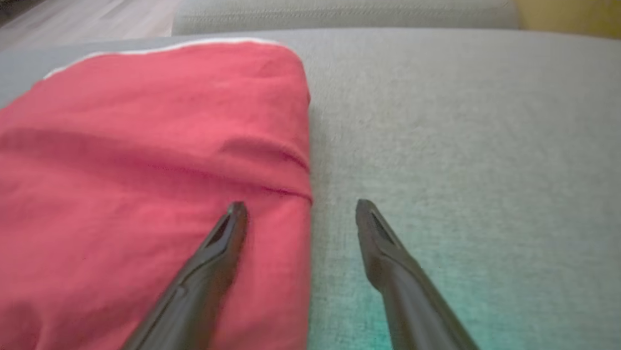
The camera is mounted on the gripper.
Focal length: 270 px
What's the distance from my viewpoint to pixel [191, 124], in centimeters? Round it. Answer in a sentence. In this image, the depth of pixel [191, 124] is roughly 10 cm.
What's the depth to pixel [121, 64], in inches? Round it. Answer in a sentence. Seen from the camera, pixel [121, 64] lies at a depth of 5 in.
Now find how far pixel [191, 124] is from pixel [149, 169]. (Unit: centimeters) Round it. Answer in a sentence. Taking depth into account, pixel [149, 169] and pixel [191, 124] are 2 cm apart.
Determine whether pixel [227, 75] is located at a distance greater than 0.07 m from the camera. Yes.
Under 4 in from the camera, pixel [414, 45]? No.
